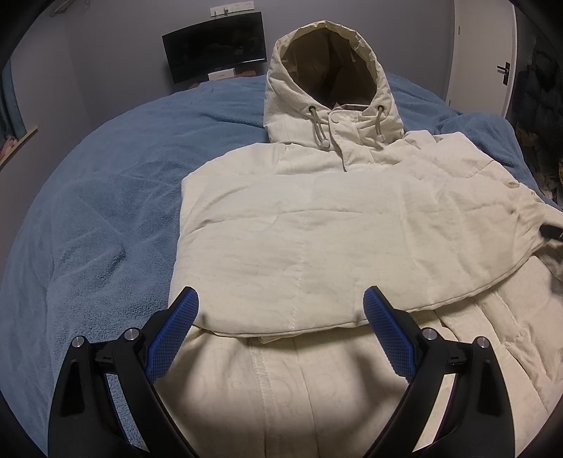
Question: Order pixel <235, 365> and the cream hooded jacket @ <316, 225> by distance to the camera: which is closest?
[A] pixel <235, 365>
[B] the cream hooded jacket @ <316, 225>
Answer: [A]

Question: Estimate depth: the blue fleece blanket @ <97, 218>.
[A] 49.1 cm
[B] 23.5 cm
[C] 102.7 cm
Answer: [B]

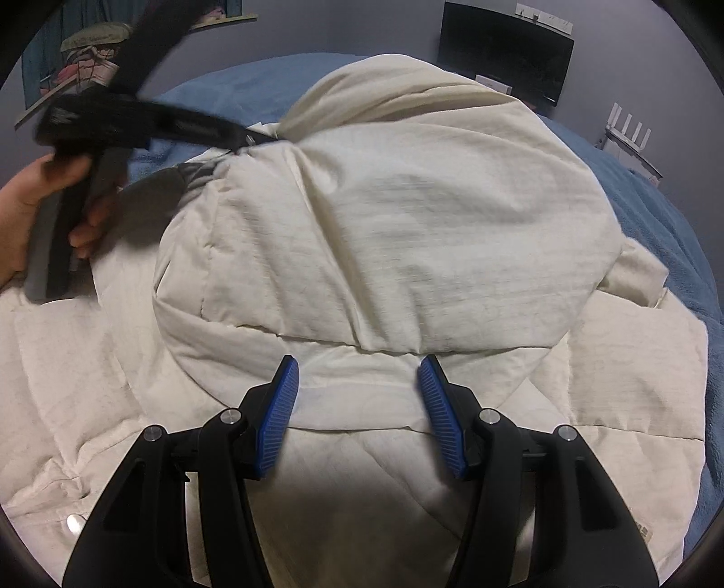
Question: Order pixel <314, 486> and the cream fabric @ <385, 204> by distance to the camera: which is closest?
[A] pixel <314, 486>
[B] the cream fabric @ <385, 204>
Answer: [A]

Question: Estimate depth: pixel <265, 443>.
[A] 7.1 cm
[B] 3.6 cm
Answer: [A]

